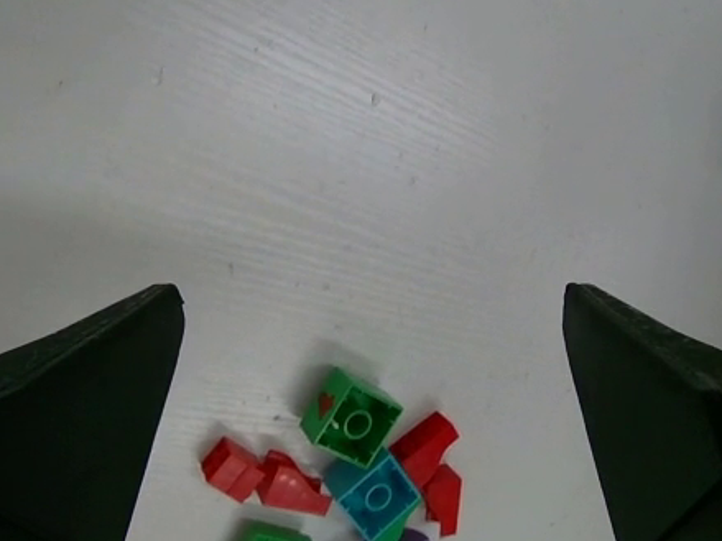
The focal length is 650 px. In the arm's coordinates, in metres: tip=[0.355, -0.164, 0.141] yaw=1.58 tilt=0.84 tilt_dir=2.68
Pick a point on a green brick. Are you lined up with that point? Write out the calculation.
Green brick: at (349, 420)
Going straight down, the gripper lands at: (237, 223)
Error right in the picture ≈ 0.043 m
Error up in the picture ≈ -0.091 m
Picture right, in the arm's axes = (cos(yaw), sin(yaw)) = (cos(1.58), sin(1.58)) = (-0.009, 1.000)
Picture up, in the arm's axes = (-sin(yaw), cos(yaw)) = (-1.000, -0.009)
Move = error right * picture right + error up * picture up = 0.043 * (-0.009, 1.000) + (-0.091) * (-1.000, -0.009) = (0.091, 0.044) m
New position = tip + move = (0.355, -0.164) + (0.091, 0.044) = (0.446, -0.120) m
Distance to move = sqrt(0.091^2 + 0.044^2) = 0.101 m
Lined up (within 0.02 m)? 0.101 >= 0.02, so no
